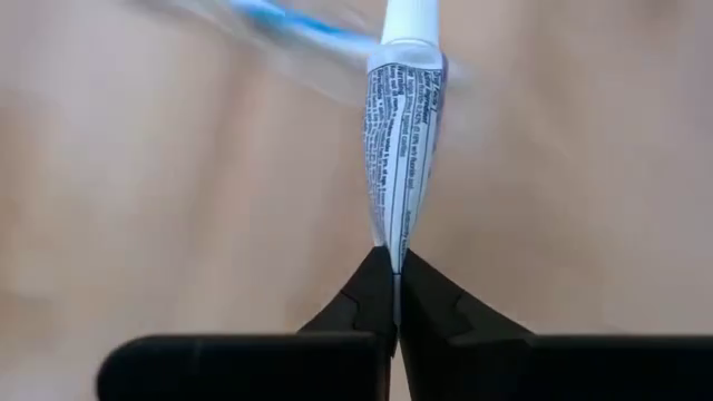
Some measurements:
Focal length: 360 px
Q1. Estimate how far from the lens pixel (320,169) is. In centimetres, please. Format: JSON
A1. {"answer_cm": 14.5}

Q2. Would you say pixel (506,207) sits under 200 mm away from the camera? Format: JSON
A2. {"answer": true}

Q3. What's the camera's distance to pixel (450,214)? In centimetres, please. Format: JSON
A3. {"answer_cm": 13.4}

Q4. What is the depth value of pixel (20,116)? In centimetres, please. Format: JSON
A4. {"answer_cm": 17.8}

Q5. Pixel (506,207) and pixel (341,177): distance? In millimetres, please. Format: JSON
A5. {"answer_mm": 63}

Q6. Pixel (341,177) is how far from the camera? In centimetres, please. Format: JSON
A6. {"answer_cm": 14.3}

